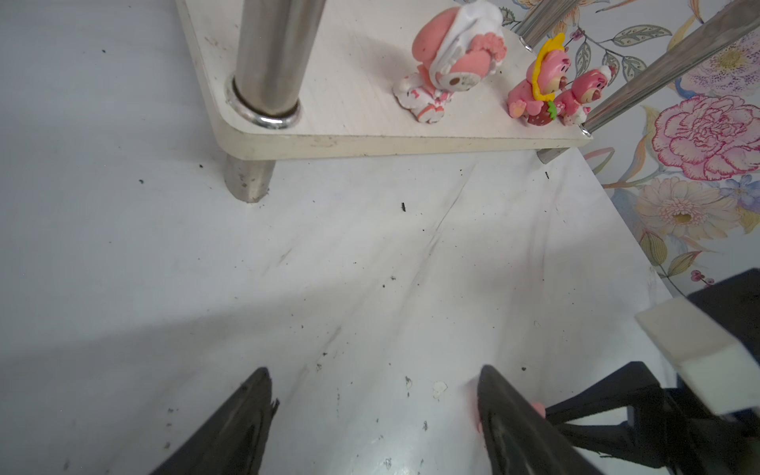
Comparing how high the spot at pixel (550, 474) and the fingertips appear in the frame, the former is lower.
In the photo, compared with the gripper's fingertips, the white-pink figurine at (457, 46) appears higher.
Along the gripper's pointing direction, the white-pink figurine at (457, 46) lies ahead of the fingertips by 9 centimeters.
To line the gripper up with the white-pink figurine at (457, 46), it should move 4 centimeters right and 10 centimeters up.
